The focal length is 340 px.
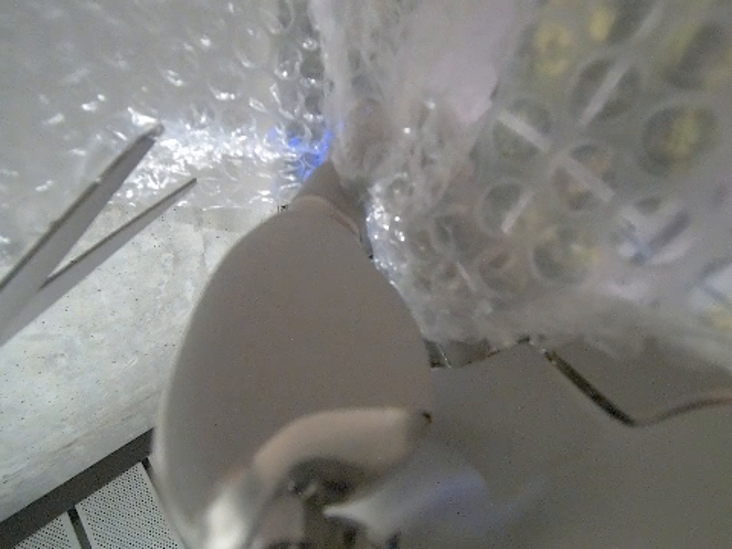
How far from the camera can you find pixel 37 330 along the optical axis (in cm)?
77.9

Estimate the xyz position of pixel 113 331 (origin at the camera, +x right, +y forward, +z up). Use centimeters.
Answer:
(-65.0, 91.5, -13.8)

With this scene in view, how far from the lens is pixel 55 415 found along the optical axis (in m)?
0.949

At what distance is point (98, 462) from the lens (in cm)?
118.1

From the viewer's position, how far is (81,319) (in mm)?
834

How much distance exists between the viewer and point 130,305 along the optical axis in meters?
0.902

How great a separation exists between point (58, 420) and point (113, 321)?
330mm

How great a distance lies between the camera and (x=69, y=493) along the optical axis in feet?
3.667

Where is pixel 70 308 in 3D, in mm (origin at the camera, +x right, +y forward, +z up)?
(-659, 800, -72)

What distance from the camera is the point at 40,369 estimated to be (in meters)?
0.839

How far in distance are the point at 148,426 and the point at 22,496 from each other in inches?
12.85

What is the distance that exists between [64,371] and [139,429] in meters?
0.446

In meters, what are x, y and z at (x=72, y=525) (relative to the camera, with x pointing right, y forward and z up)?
(-0.893, 1.074, -0.706)

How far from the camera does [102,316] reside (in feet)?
2.847

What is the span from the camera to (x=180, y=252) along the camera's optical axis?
0.904 m
